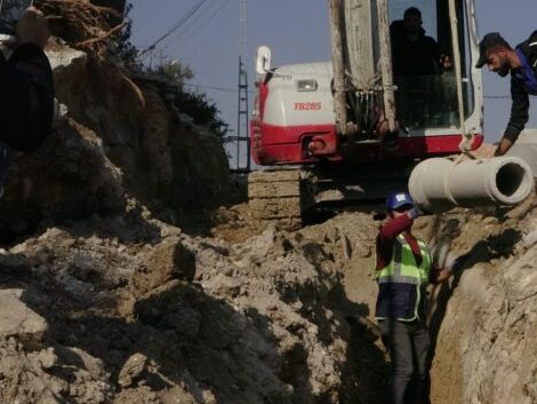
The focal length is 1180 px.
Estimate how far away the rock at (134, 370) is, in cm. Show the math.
Opposite edges: (143, 354), (122, 387)
Real size ~ 18.6 cm
Size in pixels = sqrt((143 - 122)**2 + (387 - 354)**2) = 39 px
Distance from the camera = focal length * real size / size in pixels = 1180 * 18.6 / 39 = 562.8 cm
